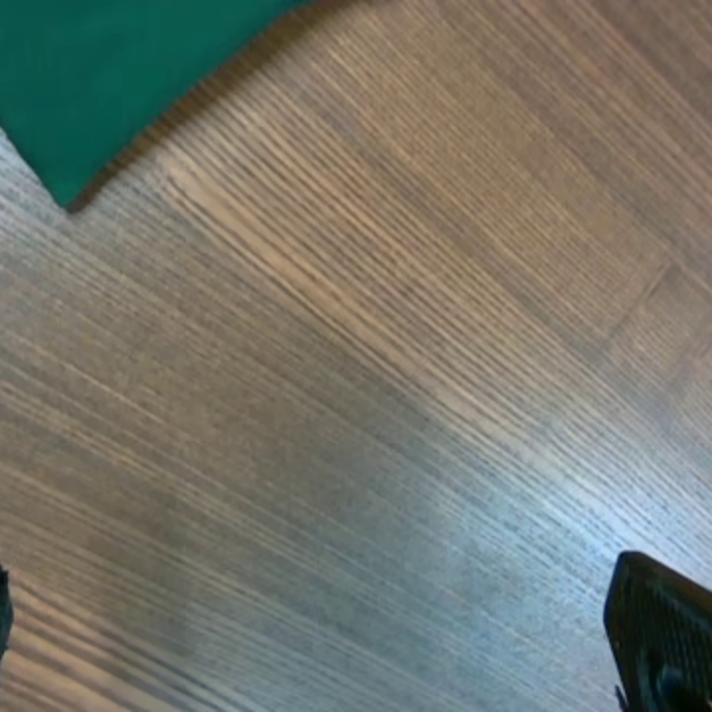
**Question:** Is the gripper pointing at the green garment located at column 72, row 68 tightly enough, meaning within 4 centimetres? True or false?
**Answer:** false

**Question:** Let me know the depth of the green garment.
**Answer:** 15.6 centimetres

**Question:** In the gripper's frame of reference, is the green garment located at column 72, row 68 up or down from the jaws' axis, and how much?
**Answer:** up: 6.7 centimetres

